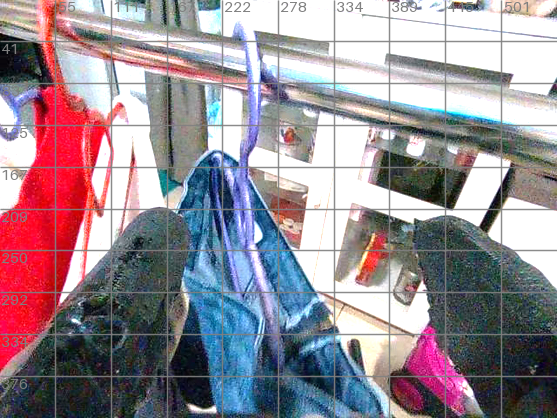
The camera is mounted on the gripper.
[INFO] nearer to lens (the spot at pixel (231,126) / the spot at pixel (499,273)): spot at pixel (499,273)
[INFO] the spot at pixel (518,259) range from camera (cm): 7
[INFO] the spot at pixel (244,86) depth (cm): 14
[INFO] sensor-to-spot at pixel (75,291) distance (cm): 7
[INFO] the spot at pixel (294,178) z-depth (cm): 100
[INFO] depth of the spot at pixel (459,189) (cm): 78
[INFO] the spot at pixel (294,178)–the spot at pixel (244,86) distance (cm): 87
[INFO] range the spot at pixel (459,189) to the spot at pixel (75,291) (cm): 85
